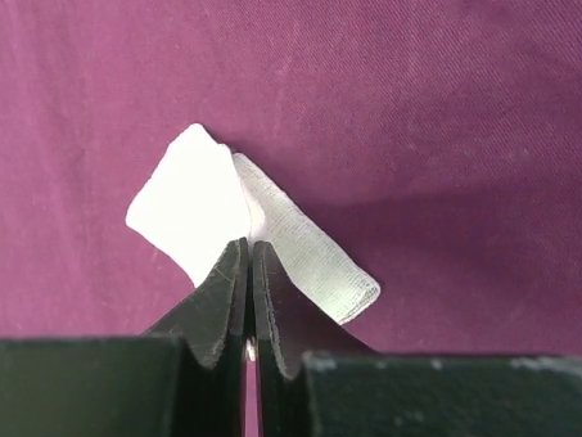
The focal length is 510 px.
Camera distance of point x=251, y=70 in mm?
155
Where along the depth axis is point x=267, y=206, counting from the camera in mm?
168
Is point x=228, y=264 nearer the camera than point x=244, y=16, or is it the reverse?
point x=228, y=264
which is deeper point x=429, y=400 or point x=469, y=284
point x=469, y=284
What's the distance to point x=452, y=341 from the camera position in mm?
155
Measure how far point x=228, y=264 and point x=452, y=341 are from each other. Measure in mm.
75
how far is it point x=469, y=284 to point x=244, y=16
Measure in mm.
102
